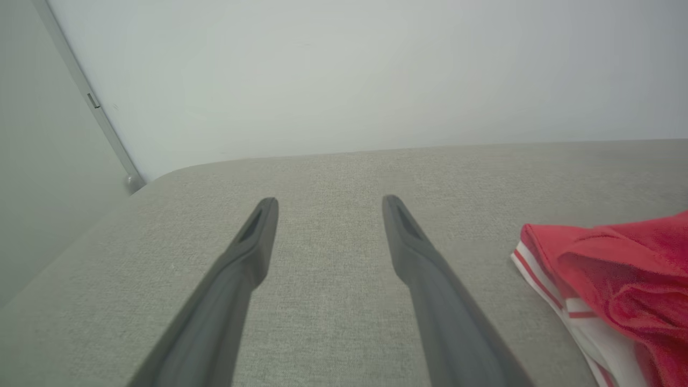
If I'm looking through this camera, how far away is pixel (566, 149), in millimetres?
In this image, the depth of pixel (566, 149) is roughly 385 millimetres.
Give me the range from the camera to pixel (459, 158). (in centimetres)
The z-distance from the camera to pixel (459, 158) is 38.9 centimetres.
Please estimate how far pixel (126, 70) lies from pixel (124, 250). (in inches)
Going straight from pixel (126, 70) to pixel (124, 250) covers 20.8 inches.
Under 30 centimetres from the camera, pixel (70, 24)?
no
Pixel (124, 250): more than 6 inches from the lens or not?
yes
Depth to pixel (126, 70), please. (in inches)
The distance from the camera to pixel (126, 70) is 23.4 inches.
